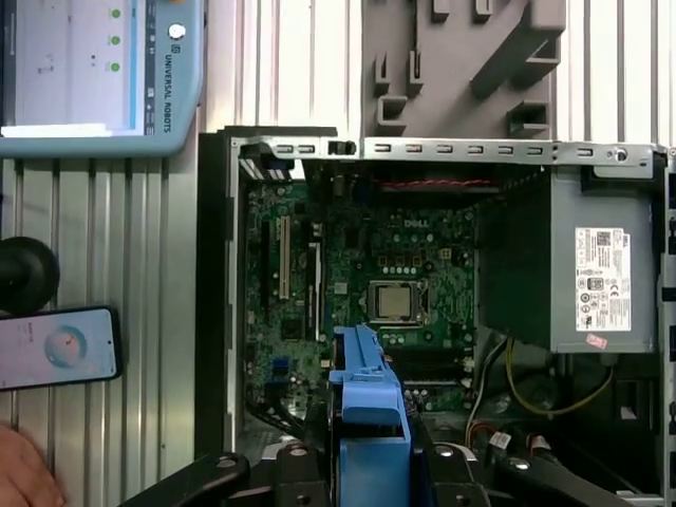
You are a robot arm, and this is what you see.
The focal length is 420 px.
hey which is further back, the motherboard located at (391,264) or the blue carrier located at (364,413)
motherboard
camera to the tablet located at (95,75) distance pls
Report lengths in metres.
0.427
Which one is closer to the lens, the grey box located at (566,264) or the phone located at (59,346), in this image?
grey box
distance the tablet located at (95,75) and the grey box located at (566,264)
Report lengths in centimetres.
47.7
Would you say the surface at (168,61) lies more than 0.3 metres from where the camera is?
yep
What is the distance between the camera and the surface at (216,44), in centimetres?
46.1
